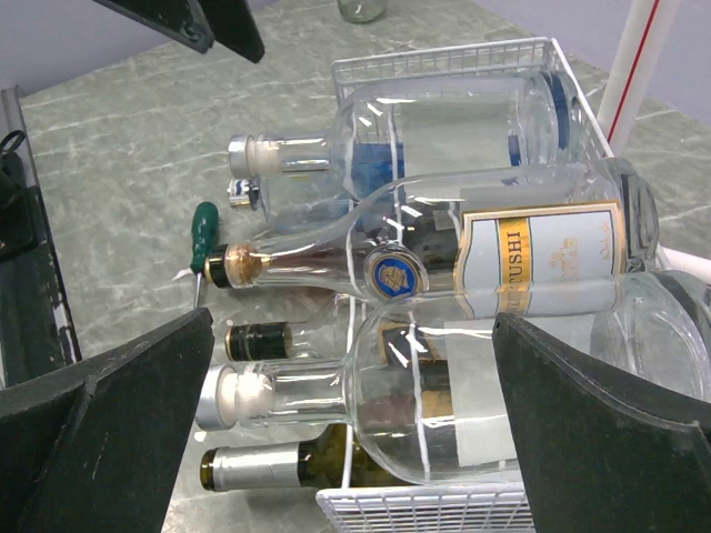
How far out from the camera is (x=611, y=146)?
0.350 m

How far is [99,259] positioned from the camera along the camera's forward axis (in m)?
0.532

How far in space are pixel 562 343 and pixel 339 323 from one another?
1.083 feet

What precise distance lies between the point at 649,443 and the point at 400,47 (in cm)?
74.9

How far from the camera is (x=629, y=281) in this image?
22.7 centimetres

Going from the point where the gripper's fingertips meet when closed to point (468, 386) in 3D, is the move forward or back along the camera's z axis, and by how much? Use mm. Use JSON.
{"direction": "forward", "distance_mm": 67}

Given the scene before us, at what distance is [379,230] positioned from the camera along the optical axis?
274 millimetres

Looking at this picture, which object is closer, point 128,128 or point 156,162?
point 156,162

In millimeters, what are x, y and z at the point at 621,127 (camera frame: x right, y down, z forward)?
(191, -100, 337)

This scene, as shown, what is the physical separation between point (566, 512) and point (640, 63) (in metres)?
0.304

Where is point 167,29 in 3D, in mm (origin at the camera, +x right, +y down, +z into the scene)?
(-111, -140, 285)

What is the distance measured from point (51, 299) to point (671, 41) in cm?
74.0

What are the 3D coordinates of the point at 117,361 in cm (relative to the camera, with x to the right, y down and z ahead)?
(-5.0, 2.0, 10.2)

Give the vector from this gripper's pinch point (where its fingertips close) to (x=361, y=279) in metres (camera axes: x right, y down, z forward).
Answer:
(0.005, -0.011, 0.131)

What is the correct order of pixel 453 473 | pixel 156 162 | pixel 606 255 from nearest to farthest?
1. pixel 453 473
2. pixel 606 255
3. pixel 156 162

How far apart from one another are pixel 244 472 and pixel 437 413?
0.170 m

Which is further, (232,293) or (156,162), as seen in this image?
(156,162)

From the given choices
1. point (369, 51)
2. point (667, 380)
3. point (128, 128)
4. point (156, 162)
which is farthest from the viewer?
point (369, 51)

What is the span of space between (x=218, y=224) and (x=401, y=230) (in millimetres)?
309

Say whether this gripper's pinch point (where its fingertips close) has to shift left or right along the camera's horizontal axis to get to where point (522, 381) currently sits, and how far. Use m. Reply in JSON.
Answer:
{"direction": "right", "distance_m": 0.043}

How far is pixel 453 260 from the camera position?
9.94 inches

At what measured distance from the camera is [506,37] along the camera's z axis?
2.325ft

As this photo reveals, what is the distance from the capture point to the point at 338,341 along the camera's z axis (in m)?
0.423

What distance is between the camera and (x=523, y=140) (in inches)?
12.44

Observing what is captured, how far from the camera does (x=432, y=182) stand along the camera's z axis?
0.281 meters

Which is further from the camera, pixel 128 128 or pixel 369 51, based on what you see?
pixel 369 51

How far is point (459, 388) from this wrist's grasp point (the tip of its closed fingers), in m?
0.090
